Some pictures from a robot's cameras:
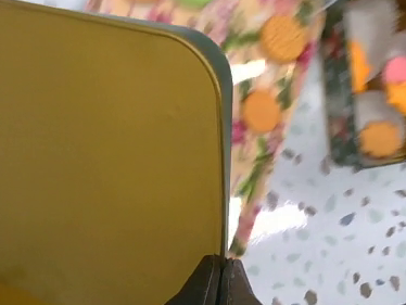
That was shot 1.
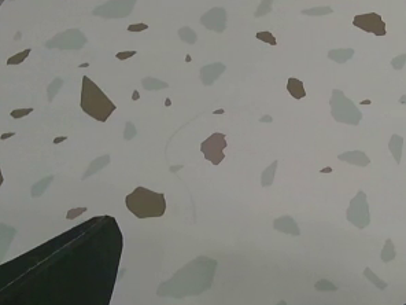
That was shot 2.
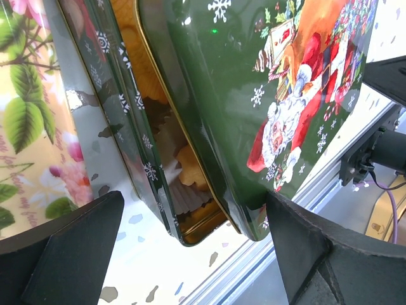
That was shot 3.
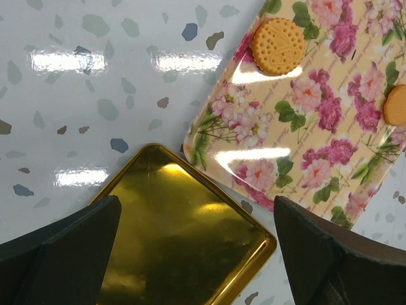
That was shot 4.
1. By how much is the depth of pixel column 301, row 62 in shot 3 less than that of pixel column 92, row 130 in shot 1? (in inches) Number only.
1.0
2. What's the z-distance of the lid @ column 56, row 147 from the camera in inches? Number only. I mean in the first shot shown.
6.1
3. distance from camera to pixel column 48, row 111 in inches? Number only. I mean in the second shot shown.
10.9
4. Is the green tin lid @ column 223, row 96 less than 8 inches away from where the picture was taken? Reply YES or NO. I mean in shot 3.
YES
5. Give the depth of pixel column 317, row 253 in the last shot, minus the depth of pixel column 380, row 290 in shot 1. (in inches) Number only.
-14.9
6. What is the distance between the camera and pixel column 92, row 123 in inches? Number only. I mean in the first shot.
5.6
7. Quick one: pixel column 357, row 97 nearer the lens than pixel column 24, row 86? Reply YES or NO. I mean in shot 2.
YES
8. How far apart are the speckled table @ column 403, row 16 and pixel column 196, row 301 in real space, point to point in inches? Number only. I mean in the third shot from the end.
7.1
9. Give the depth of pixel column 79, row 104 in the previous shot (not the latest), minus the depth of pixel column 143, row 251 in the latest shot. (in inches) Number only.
-4.9
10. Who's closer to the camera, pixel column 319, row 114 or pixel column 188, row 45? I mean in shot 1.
pixel column 188, row 45
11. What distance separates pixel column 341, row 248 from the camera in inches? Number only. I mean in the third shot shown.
2.7
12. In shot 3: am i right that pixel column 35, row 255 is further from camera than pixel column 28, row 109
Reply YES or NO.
NO
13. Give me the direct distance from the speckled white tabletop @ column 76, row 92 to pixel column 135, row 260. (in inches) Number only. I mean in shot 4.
6.3
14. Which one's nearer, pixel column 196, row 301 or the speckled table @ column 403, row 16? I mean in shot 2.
pixel column 196, row 301
